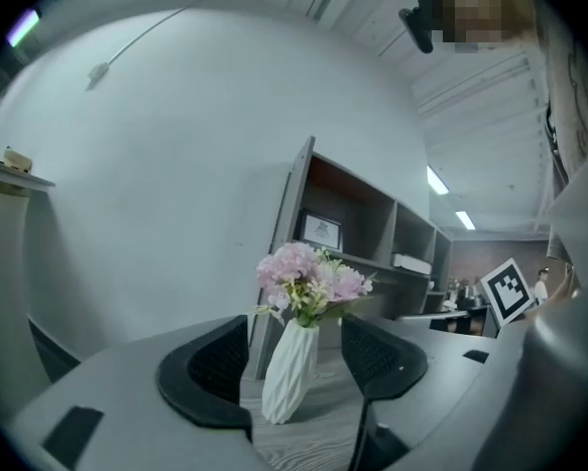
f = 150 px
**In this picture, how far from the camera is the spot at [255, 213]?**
42.2 cm

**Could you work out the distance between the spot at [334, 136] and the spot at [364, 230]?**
37.6 cm

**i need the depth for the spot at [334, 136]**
52.3 cm

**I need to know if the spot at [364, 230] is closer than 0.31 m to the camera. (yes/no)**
no

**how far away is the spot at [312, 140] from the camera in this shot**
34.1 cm

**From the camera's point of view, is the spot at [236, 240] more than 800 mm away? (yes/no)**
no

